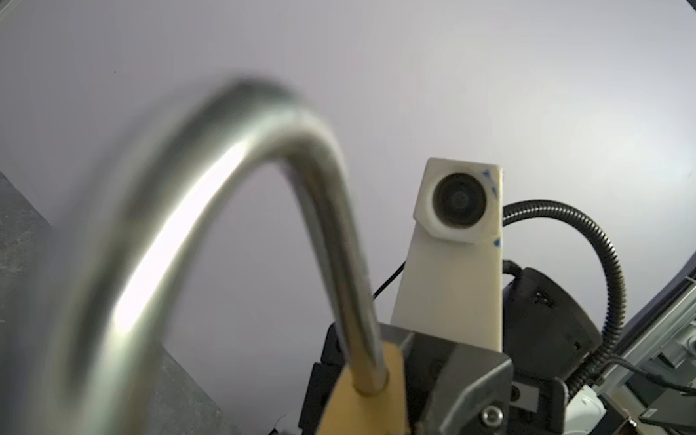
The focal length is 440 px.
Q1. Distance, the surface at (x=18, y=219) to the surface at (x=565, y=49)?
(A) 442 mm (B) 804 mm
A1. B

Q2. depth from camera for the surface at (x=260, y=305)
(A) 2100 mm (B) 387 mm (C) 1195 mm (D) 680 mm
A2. D

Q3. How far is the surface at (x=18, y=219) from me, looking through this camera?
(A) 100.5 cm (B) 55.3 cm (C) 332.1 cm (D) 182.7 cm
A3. B

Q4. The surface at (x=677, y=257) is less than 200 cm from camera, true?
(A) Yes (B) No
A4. A

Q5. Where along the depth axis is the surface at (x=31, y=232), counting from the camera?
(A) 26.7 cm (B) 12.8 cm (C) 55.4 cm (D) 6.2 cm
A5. C

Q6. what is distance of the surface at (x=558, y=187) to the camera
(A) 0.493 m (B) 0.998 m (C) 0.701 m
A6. C

